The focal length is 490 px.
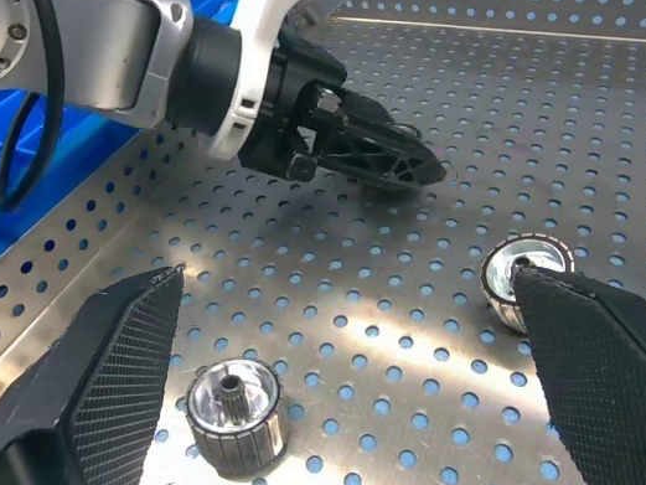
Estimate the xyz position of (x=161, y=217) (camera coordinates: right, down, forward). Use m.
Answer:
(-0.102, -0.016, 0.305)

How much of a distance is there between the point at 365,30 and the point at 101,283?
33.8cm

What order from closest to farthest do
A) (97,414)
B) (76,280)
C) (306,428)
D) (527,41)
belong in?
(97,414) < (306,428) < (76,280) < (527,41)

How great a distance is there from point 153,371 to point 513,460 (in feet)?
0.542

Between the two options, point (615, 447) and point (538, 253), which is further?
point (538, 253)

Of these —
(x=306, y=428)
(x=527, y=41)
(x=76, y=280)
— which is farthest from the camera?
(x=527, y=41)

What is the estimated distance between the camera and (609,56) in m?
0.402

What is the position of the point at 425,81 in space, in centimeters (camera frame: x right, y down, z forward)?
(8.2, -12.9, 39.5)

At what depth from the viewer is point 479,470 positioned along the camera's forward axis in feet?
0.638

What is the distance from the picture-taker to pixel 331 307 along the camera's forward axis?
24.9cm

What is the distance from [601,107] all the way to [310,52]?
0.233 m

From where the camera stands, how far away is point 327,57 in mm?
246

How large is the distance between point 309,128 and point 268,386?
129 millimetres

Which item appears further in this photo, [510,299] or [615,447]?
[510,299]

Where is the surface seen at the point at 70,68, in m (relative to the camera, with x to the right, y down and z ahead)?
(-0.099, -0.068, 0.184)

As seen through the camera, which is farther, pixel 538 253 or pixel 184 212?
pixel 184 212

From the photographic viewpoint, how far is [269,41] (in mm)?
215

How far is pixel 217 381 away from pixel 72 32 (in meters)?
0.146

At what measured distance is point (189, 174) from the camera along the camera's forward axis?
13.09 inches

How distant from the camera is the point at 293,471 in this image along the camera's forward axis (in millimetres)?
196

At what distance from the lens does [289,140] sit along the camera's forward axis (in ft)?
0.839

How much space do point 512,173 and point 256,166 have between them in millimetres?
161

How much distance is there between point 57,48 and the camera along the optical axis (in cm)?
16.3
